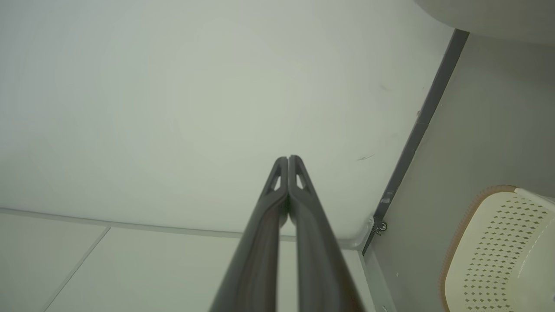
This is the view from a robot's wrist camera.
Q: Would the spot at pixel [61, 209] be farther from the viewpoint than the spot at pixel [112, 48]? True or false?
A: true
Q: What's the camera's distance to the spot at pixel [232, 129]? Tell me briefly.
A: Close to 76.0 cm.
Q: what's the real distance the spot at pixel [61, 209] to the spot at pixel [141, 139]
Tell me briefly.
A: The distance is about 52.9 cm.
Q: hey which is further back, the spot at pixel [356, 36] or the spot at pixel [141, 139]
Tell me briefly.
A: The spot at pixel [141, 139] is the more distant one.
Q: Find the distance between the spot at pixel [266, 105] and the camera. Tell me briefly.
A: 71.7 cm from the camera.
